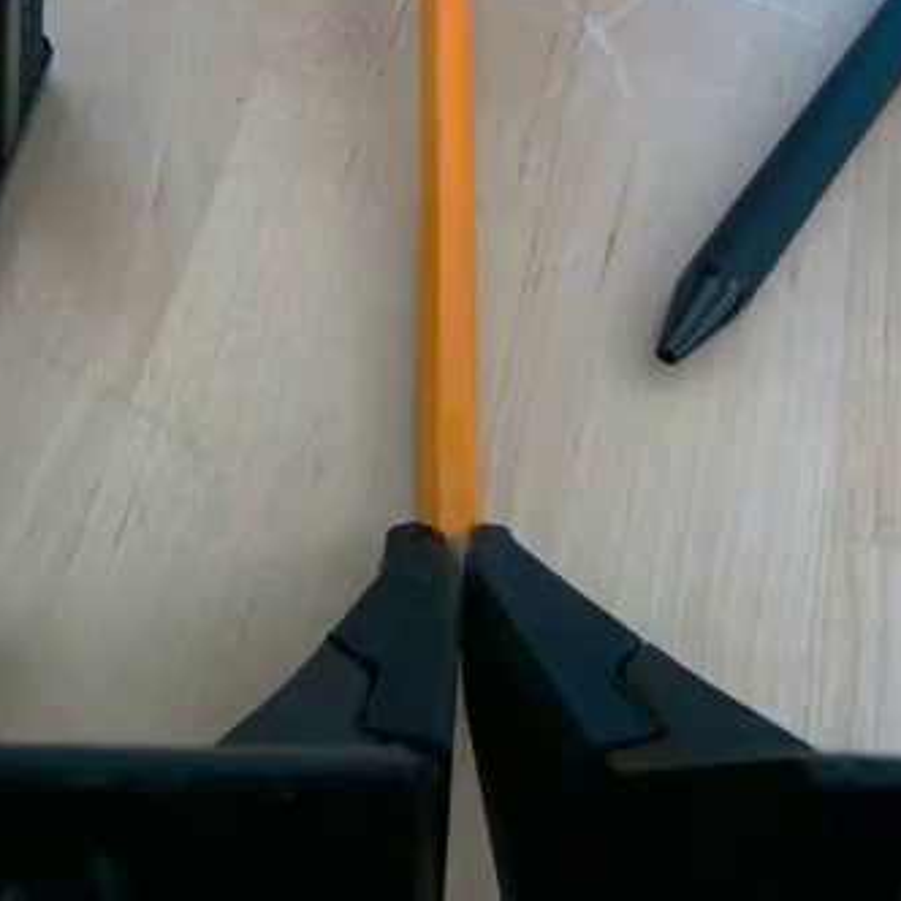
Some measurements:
1. If the orange pencil at (449, 497) and the black pen at (739, 272) traded places, would the orange pencil at (449, 497) end up to the right or left of the black pen at (739, 272)?
right
2. Which piece, left or right, would the orange pencil at (449, 497) land in if the picture were sliced top to bottom at a point between the black pen at (739, 272) and the orange pencil at (449, 497)?
left
